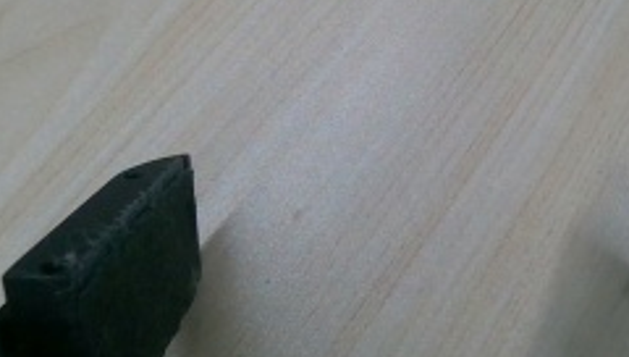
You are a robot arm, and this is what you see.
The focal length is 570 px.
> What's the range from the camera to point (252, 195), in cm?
I'd estimate 11.3 centimeters.
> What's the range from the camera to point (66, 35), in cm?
I'd estimate 13.4 centimeters.
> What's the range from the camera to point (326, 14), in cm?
I'd estimate 13.1 centimeters.
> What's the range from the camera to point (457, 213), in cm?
I'd estimate 10.8 centimeters.
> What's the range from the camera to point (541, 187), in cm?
I'd estimate 10.8 centimeters.
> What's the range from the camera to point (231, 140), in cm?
I'd estimate 11.9 centimeters.
